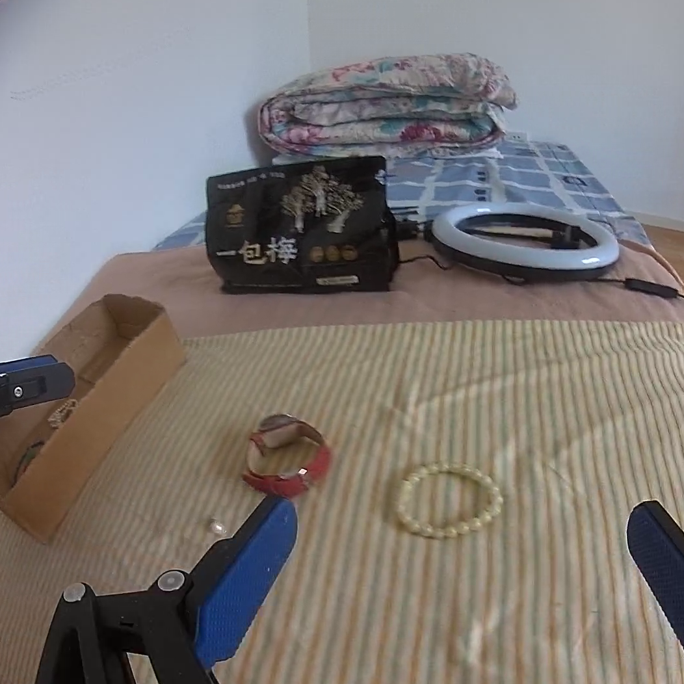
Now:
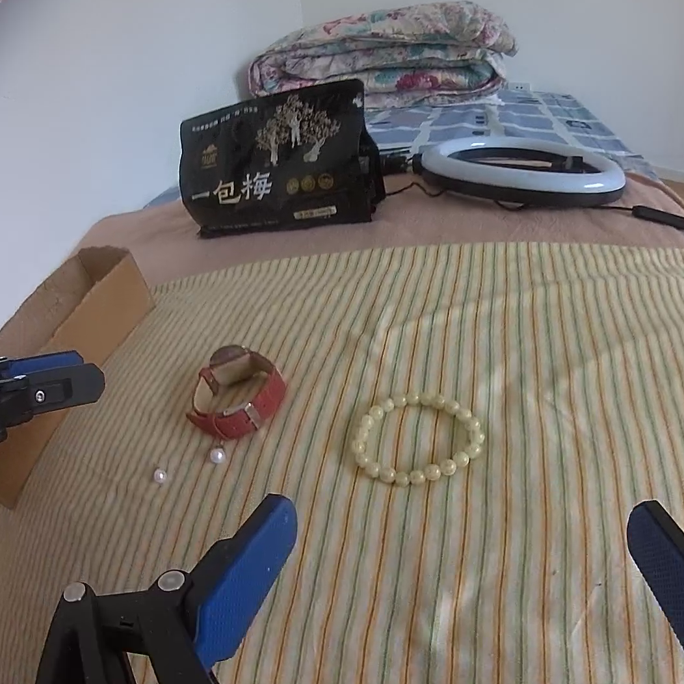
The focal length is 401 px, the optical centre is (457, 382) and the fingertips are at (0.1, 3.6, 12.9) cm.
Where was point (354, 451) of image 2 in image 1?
[397, 511]
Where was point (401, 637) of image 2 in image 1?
[442, 655]
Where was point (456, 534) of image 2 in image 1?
[483, 575]
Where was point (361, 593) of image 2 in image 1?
[408, 622]
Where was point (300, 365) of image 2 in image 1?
[341, 433]
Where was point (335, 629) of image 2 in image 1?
[388, 651]
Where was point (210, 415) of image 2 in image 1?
[268, 478]
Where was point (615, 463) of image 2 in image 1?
[605, 518]
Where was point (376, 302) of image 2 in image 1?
[404, 376]
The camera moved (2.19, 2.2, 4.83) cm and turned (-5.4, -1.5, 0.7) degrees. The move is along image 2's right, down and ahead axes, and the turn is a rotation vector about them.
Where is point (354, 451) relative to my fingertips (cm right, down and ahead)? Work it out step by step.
Same point in image 1: (397, 511)
Lens distortion: small
With the camera's turn undone = (397, 511) rotated by (5.4, 1.5, -0.7) degrees = (410, 471)
Parallax in x = 410 − 354 = 56 px
Pixels from centre = 410 − 457 = -47 px
Depth = (focal length × move right − pixels from centre × move ahead) / parallax = (401 × 2.19 − (-47) × 4.83) / 56 = (878.19 − (-227.01)) / 56 = 1105.2 / 56 = 19.7 cm
Right of the camera ≈ -5.2 cm
Down from the camera ≈ 3.5 cm
Offset = (right, down, depth) − fingertips = (-5.2, 3.5, 19.7) − (0.1, 3.6, 12.9) = (-5.3, -0.1, 6.8) cm
Between the fingers? no
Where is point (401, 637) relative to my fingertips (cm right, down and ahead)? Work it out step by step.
Same point in image 1: (442, 655)
Lens distortion: too large to triangulate
Depth ≈ 13.9 cm
Right of the camera ≈ -2.3 cm
Down from the camera ≈ 10.5 cm
Offset = (right, down, depth) − fingertips = (-2.3, 10.5, 13.9) − (0.1, 3.6, 12.9) = (-2.4, 6.9, 1.0) cm
Between the fingers? no
